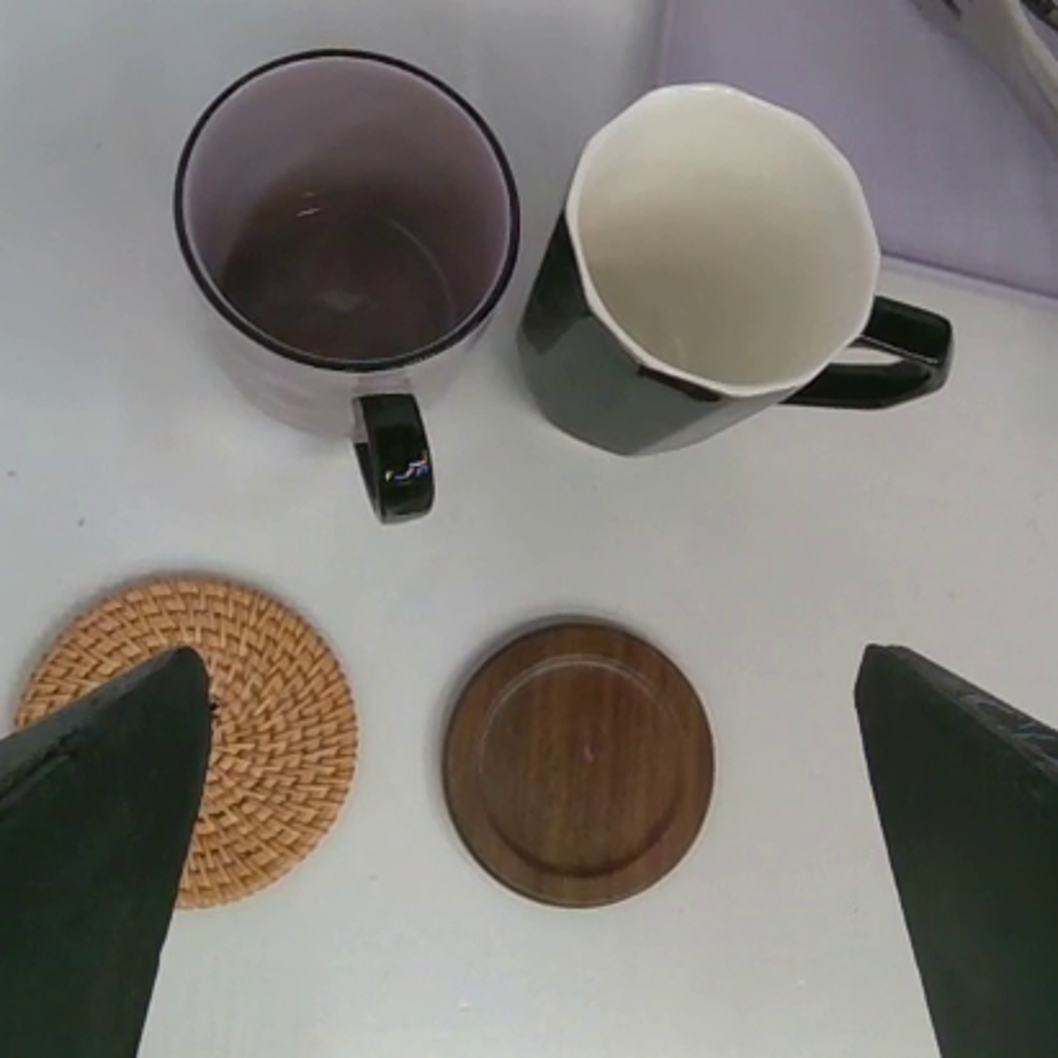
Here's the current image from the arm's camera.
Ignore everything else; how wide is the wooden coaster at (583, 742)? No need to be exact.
approximately 9 centimetres
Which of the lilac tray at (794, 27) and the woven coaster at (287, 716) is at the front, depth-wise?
the woven coaster
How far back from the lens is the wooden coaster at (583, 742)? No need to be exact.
approximately 36 centimetres
